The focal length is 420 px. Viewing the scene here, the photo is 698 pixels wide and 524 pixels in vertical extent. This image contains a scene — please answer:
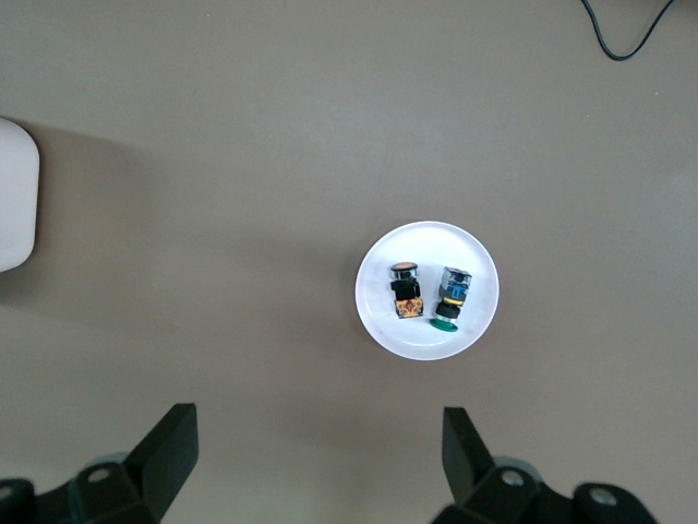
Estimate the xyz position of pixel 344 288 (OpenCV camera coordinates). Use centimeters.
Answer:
(-1.0, 3.4, 57.3)

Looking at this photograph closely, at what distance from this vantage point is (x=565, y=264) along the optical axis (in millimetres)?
554

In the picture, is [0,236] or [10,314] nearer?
[0,236]

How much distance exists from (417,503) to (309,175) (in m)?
0.502

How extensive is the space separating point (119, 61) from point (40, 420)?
20.89 inches

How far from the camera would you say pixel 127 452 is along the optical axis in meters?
0.631

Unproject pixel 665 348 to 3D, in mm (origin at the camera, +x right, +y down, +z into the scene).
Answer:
(427, 116, 568)

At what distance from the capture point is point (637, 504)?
9.6 cm

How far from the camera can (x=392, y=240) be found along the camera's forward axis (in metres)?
0.552

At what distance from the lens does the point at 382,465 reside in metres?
0.616

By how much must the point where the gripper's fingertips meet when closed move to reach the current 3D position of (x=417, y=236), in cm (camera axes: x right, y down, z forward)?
(9.6, -9.5, 38.7)

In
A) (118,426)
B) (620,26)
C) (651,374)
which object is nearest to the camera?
(620,26)

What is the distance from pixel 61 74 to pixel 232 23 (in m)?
0.234

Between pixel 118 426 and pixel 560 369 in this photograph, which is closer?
pixel 560 369

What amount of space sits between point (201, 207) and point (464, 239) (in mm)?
348

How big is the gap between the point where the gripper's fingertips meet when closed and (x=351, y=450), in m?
0.498

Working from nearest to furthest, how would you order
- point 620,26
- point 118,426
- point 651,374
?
point 620,26
point 651,374
point 118,426

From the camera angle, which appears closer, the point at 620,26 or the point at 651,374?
the point at 620,26

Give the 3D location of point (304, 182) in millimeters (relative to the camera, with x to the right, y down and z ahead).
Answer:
(-61, -105, 551)

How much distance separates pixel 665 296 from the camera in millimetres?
556

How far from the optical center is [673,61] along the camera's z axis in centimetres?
50.7

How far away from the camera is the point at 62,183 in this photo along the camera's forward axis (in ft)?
1.850

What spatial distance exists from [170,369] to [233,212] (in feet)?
0.811

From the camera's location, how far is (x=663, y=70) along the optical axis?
509 millimetres

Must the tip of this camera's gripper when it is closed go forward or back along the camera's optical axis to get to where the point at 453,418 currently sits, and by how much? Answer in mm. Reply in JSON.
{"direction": "back", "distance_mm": 27}

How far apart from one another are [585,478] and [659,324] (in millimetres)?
246

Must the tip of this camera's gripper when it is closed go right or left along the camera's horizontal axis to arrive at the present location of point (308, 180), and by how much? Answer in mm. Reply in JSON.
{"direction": "left", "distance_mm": 46}
